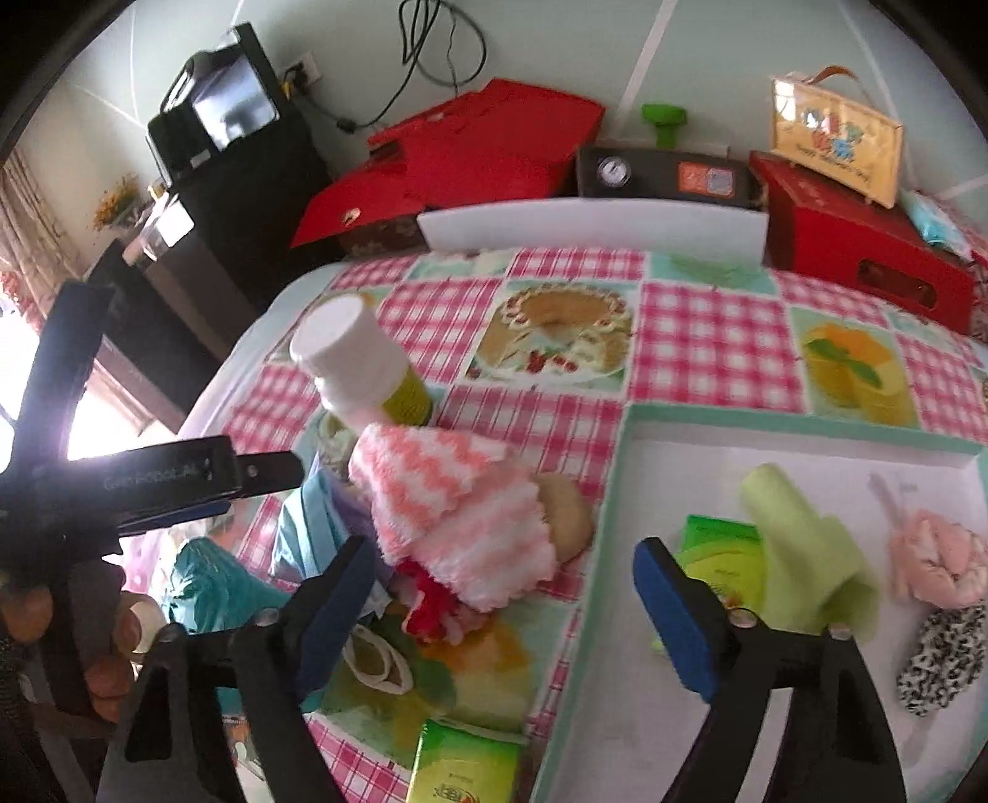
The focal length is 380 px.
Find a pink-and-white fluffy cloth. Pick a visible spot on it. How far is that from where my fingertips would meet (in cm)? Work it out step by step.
Where the fingertips would meet: at (504, 540), depth ≈ 12.9 cm
Pink-and-white fluffy cloth: at (454, 500), depth ≈ 16.3 cm
Ahead = object depth − fingertip depth = 16.3 − 12.9 = 3.4 cm
Right of the fingertips ≈ -2.1 cm
Down from the fingertips ≈ -0.8 cm
Total distance = √(ahead² + right² + down²) = √(3.4² + (-2.1)² + (-0.8)²) = 4.1 cm
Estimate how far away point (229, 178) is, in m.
0.413
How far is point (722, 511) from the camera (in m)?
0.167
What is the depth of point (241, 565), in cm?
13.5
